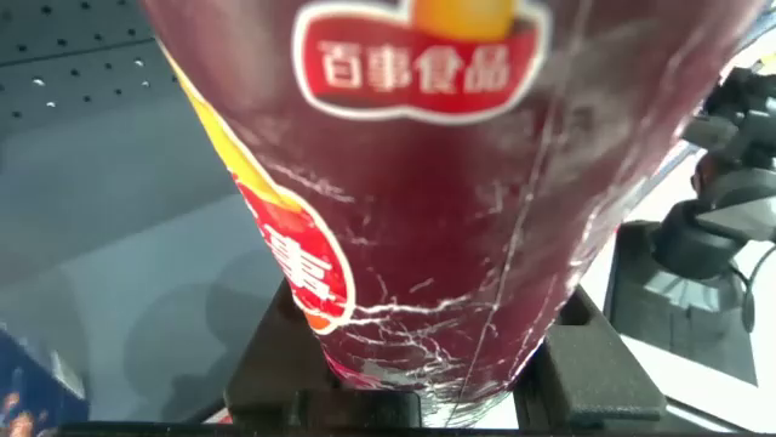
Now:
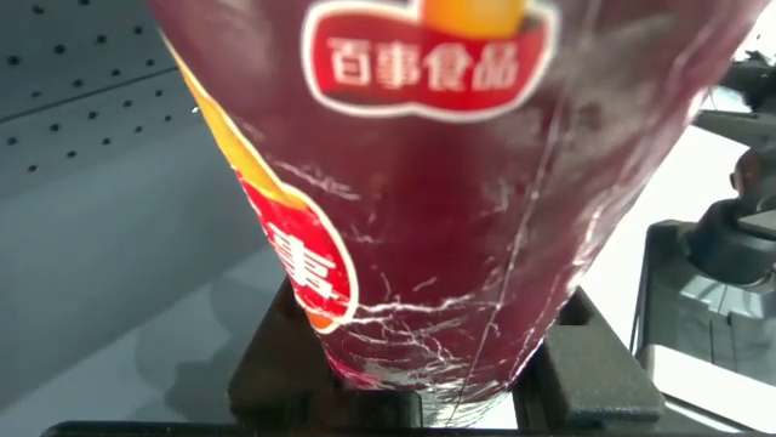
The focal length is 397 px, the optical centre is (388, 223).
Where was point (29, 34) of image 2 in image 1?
out of view
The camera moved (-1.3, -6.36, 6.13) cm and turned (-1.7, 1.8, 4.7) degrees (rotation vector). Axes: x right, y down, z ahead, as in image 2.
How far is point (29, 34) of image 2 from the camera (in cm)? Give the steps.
Same point in image 1: out of view, so can't triangulate
Depth ≈ 23.8 cm
